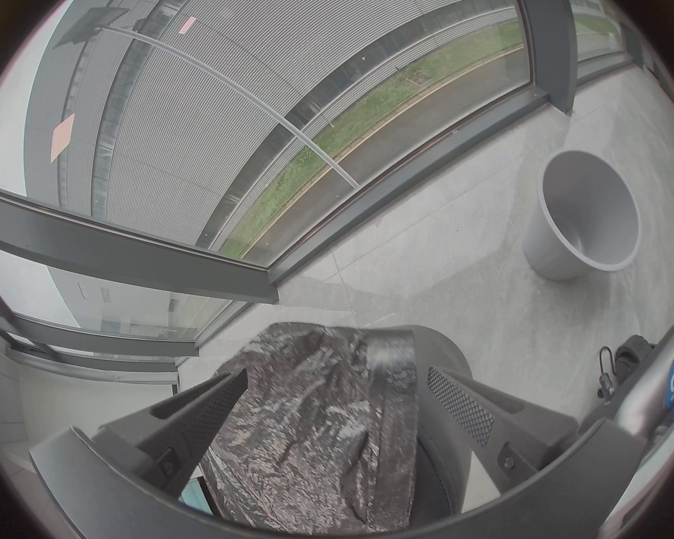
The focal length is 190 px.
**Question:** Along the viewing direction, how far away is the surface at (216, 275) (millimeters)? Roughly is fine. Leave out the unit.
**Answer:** 698

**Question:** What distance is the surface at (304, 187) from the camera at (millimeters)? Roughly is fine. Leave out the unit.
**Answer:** 608

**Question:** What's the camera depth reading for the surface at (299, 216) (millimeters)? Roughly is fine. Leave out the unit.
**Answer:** 713

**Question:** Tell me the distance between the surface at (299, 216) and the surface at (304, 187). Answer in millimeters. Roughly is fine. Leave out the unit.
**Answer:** 131

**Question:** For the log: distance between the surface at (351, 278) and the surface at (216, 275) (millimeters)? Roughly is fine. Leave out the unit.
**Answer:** 535

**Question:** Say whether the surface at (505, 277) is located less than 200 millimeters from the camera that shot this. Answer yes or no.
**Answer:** no

